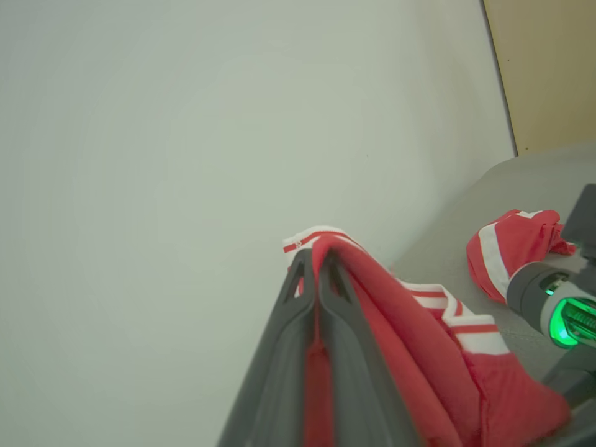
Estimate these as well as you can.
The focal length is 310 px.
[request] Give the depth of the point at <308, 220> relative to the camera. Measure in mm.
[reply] Approx. 683 mm.
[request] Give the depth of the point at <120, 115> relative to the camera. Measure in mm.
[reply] Approx. 468 mm.
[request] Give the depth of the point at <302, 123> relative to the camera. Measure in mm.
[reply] Approx. 679 mm.
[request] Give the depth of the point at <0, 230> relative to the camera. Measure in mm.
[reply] Approx. 385 mm.
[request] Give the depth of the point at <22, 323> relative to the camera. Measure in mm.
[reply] Approx. 397 mm.
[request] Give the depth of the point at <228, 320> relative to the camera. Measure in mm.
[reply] Approx. 563 mm.
